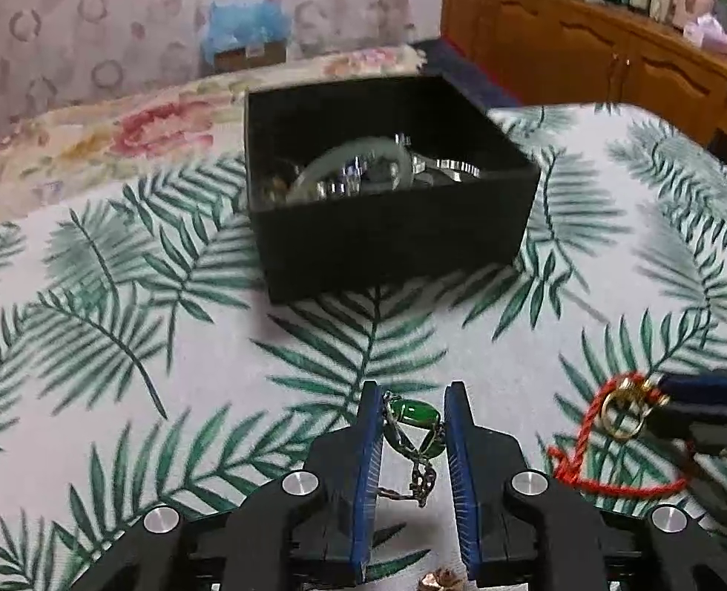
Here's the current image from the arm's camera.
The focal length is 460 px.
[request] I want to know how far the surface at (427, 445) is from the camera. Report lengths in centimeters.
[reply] The surface at (427, 445) sits about 12 centimeters away.
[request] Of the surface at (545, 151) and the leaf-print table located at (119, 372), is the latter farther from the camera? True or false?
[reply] false
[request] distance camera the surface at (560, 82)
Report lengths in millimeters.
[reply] The surface at (560, 82) sits about 1431 millimeters away.
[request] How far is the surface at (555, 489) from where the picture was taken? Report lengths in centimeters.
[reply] Close to 7 centimeters.
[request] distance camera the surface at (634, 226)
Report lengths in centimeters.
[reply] The depth is 25 centimeters.
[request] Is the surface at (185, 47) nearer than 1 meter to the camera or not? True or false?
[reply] false
